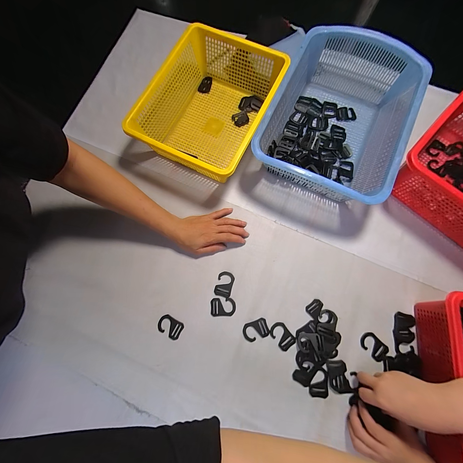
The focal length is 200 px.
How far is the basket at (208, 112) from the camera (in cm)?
44.6
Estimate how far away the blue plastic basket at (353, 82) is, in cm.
43.1
